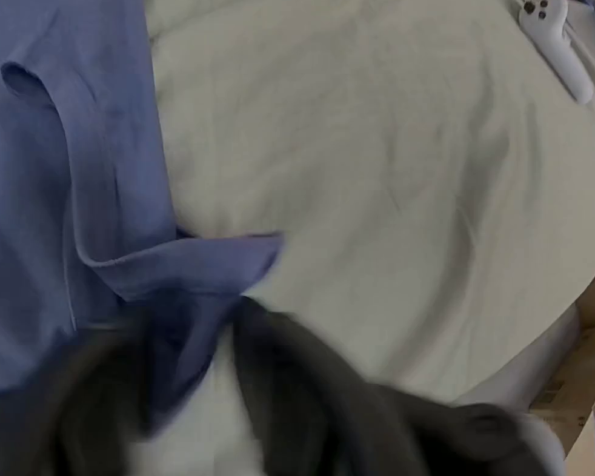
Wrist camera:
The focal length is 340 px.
Estimate how far from the lens the point at (369, 315) is. Report lengths in cm. 16.3
How far does the camera sit from the point at (139, 283)? Report lengths in cm. 15.9
the depth at the point at (283, 166)? Report lengths in cm. 17.0
Measured from the camera, is the point at (98, 99) farther than the point at (88, 258)? yes
Tell me the distance between the point at (98, 99) and the point at (102, 29). Report lengths in cm. 6.7
